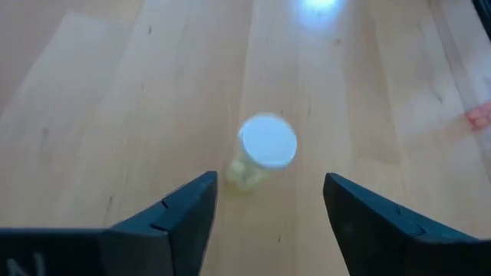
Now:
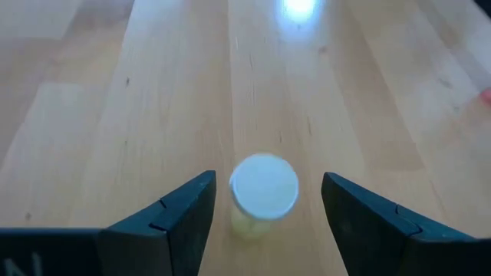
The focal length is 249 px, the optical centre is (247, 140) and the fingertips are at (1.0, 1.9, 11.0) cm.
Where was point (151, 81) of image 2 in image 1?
[172, 34]
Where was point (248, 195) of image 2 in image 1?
[254, 145]
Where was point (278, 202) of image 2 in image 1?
[278, 155]
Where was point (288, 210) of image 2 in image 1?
[285, 164]
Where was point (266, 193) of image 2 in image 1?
[269, 147]
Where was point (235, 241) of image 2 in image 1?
[229, 188]
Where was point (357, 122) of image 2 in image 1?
[353, 114]
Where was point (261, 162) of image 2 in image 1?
[268, 122]
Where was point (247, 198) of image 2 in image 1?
[253, 147]
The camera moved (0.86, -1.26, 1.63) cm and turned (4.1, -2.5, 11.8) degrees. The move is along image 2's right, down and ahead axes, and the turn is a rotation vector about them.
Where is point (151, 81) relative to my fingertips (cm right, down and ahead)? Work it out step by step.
Same point in image 1: (172, 34)
Lens distortion: small
Without the rotation = (172, 34) rotated by (-4.1, 2.5, -11.8) degrees = (168, 71)
Shift in x = 168 - 151 = 17 px
Pixels from centre = 168 - 247 = -79 px
Depth = (focal length * move right - pixels from centre * move ahead) / shift = (249 * 0.86 - (-79) * 1.63) / 17 = (214.14 - (-128.77)) / 17 = 342.91 / 17 = 20.2 cm
Right of the camera = (x - centre x) * depth / focal length = (151 - 247) * 20.2 / 249 = -7.8 cm
Down from the camera = (y - centre y) * depth / focal length = (81 - 140) * 20.2 / 249 = -4.8 cm
From the fingertips = (right, down, depth) - fingertips = (-7.8, -4.8, 20.2) - (1.0, 1.9, 11.0) = (-8.8, -6.7, 9.2) cm
Between the fingers? no
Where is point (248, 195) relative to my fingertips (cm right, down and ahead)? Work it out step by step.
Same point in image 1: (254, 145)
Lens distortion: small
Without the rotation = (254, 145) rotated by (-4.1, 2.5, -11.8) degrees = (268, 160)
Shift in y = 160 - 195 = -35 px
Pixels from centre = 160 - 140 = 20 px
Depth = (focal length * move down - pixels from centre * move ahead) / shift = (249 * (-1.26) - 20 * 1.63) / (-35) = (-313.74 - 32.6) / (-35) = -346.34 / (-35) = 9.9 cm
Right of the camera = (x - centre x) * depth / focal length = (248 - 247) * 9.9 / 249 = 0.0 cm
Down from the camera = (y - centre y) * depth / focal length = (195 - 140) * 9.9 / 249 = 2.2 cm
From the fingertips = (right, down, depth) - fingertips = (0.0, 2.2, 9.9) - (1.0, 1.9, 11.0) = (-1.0, 0.3, -1.1) cm
Between the fingers? yes
